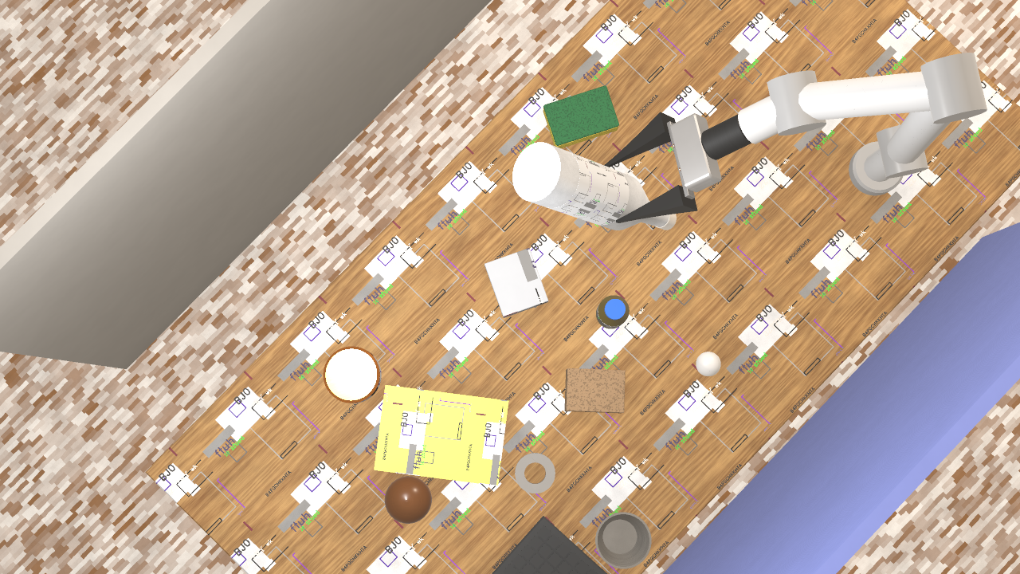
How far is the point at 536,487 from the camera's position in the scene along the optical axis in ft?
7.607

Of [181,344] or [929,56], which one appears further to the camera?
[181,344]

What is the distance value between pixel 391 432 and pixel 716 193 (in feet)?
2.014

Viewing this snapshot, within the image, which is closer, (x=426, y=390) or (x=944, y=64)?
(x=944, y=64)

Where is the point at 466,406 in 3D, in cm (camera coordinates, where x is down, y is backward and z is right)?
(18.0, -233.8, -6.5)

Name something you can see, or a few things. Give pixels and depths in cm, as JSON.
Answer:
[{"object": "can", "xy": [352, 375], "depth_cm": 231.8}]

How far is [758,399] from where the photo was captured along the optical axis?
92.44 inches

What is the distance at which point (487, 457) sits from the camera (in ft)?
7.648

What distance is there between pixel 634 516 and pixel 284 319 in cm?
103.0

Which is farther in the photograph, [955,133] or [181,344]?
[181,344]

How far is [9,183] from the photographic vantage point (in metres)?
3.056

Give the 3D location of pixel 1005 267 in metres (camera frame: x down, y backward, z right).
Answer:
(-0.032, -2.576, 0.821)

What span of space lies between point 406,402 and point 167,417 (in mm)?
850

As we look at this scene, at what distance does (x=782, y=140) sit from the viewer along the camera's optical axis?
238.3 cm

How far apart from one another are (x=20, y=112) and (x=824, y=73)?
160.1 centimetres

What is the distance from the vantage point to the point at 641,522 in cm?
226.1

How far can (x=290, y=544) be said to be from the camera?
233.1 cm

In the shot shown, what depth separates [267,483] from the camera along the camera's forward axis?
233.9 cm
